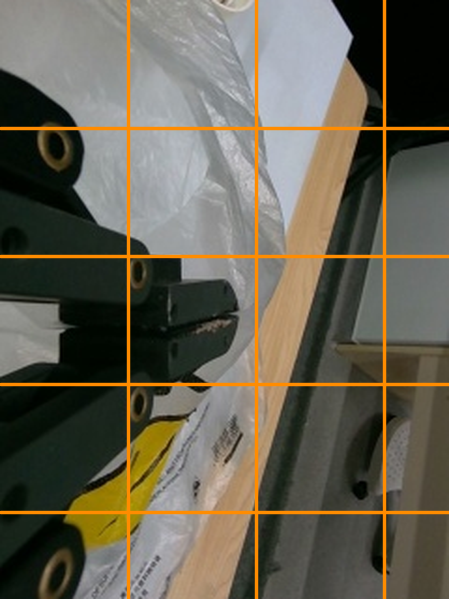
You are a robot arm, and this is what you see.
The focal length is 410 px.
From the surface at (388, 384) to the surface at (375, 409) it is 0.12 m.
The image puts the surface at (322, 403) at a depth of 1.51 m.
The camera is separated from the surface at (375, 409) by 1.77 m.
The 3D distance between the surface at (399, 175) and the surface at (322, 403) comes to 1.06 m.
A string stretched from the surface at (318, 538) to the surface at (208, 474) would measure 1.34 m.
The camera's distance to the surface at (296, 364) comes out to 1.43 m.
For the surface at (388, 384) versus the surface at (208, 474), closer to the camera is the surface at (208, 474).
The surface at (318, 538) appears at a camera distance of 1.46 m.
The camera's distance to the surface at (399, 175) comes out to 1.78 m.
